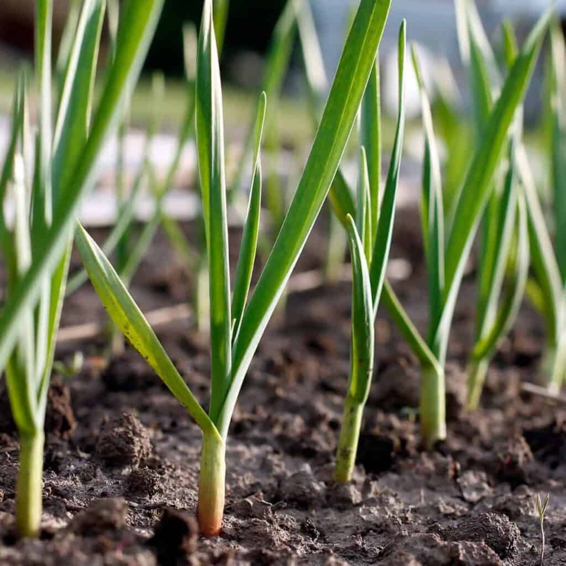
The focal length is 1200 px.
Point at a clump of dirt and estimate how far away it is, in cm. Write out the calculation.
Location: (487, 533)
Endpoints: (441, 529), (520, 538)
Size in pixels = sqrt((520 - 441)^2 + (538 - 529)^2) = 80 px
Real size: about 3.5 cm
Distance = focal length * real size / size in pixels = 1200 * 3.5 / 80 = 52.5 cm
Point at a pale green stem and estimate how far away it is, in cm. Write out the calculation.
Location: (29, 485)
Endpoints: (27, 536), (31, 435)
Size in pixels = sqrt((31 - 27)^2 + (536 - 435)^2) = 101 px
Real size: about 3.8 cm
Distance = focal length * real size / size in pixels = 1200 * 3.8 / 101 = 45.1 cm
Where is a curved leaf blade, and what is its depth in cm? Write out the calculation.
Location: (249, 226)
Endpoints: (234, 340), (264, 92)
Size in pixels = sqrt((264 - 234)^2 + (340 - 92)^2) = 250 px
Real size: about 10.7 cm
Distance = focal length * real size / size in pixels = 1200 * 10.7 / 250 = 51.4 cm
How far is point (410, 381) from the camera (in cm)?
72.4
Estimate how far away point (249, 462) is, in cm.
63.0
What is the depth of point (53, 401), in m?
0.610
